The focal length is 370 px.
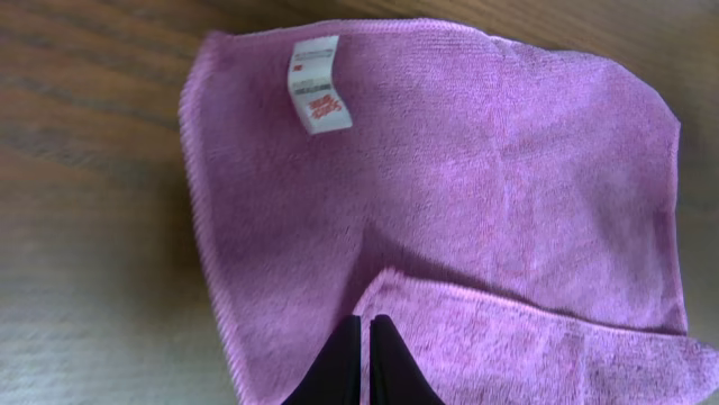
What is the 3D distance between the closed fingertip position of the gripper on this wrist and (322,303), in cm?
5.0

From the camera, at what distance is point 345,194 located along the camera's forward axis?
0.488 feet

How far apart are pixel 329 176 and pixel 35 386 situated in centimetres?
11.2

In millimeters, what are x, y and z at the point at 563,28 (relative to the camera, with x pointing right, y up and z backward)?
(124, 108, -223)

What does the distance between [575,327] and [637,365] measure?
62 millimetres

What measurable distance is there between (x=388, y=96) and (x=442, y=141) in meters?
0.034

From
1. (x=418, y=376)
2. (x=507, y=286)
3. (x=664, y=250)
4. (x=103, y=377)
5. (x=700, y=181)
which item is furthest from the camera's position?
(x=700, y=181)

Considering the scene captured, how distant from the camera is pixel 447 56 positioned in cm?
16.9

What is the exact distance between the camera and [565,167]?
0.696ft

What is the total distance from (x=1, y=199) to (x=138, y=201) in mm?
34

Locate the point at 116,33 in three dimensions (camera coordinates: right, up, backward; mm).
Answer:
(-80, 56, -118)

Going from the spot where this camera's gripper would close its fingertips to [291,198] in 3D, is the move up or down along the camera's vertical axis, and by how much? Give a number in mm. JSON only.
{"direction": "up", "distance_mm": 36}

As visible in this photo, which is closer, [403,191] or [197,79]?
[197,79]

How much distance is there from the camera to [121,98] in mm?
118

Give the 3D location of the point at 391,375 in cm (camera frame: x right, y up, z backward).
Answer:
(0.5, -3.0, -6.3)

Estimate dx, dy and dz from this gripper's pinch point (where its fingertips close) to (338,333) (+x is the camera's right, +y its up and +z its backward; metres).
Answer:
(-0.004, 0.005, 0.014)

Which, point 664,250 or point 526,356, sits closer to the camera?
point 526,356

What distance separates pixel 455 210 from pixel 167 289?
124 mm

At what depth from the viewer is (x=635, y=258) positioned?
0.793 ft

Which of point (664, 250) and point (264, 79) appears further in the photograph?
point (664, 250)

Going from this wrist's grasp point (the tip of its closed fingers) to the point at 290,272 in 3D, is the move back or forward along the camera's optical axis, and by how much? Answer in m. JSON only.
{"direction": "forward", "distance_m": 0.042}

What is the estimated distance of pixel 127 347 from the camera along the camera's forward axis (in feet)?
0.382

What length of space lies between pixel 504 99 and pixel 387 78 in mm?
69

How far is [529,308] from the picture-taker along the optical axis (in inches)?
7.55

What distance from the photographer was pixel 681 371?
243 millimetres

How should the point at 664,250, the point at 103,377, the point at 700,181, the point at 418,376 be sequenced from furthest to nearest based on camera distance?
the point at 700,181 > the point at 664,250 > the point at 103,377 > the point at 418,376

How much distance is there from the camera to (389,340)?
0.076 metres
